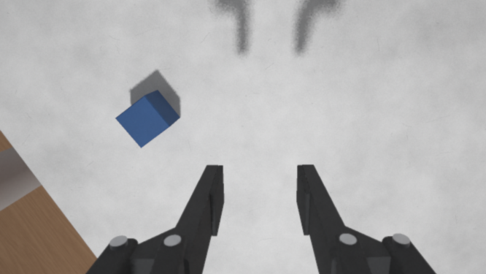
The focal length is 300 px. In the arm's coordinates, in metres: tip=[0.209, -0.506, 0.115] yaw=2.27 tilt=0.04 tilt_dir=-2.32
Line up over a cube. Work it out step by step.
Cube: pixel (147, 118)
Where the gripper would land: (260, 123)
Gap right in the image: about -0.084 m
Gap up in the image: about 0.012 m
Image right, in the arm's axes = (cos(yaw), sin(yaw)) = (cos(2.27), sin(2.27)) = (-0.644, 0.765)
Image up, in the arm's axes = (-sin(yaw), cos(yaw)) = (-0.765, -0.644)
Move = gap right * image right + gap up * image up = -0.084 * (-0.644, 0.765) + 0.012 * (-0.765, -0.644) = (0.045, -0.072) m
Target = tip + move = (0.209, -0.506) + (0.045, -0.072) = (0.254, -0.578) m
Distance to move = sqrt(0.045^2 + (-0.072)^2) = 0.085 m
Lined up already (within 0.02 m)? 0.085 >= 0.02, so no
